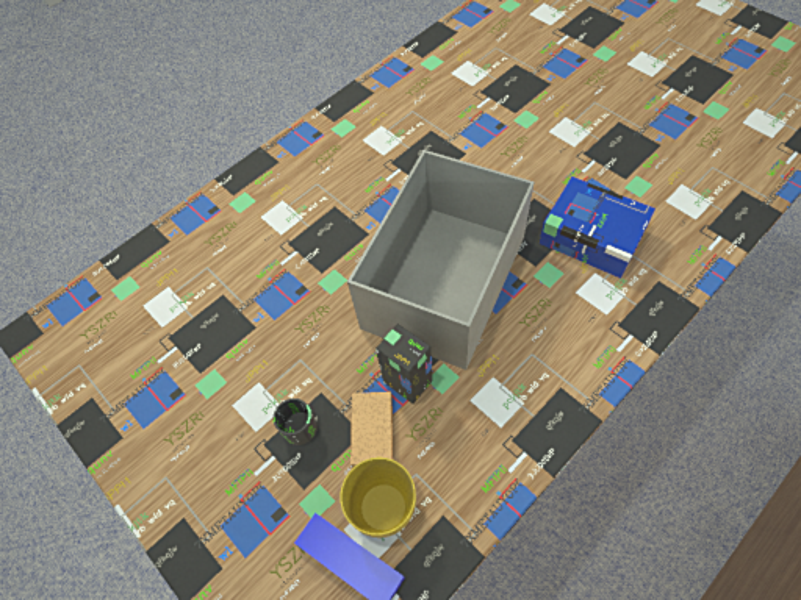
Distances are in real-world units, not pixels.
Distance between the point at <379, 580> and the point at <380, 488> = 84mm
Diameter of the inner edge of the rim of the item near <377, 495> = 64mm
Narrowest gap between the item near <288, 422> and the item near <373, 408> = 38mm
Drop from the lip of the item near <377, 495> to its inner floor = 54mm
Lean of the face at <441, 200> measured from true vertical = 0°
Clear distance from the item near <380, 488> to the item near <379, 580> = 12mm
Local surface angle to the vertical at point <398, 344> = 90°
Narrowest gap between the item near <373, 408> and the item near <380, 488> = 9mm
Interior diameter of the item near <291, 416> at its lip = 34mm
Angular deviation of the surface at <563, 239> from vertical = 1°
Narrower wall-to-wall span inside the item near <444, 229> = 123mm
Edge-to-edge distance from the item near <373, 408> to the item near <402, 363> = 7mm
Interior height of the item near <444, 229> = 99mm
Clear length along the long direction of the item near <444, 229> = 182mm
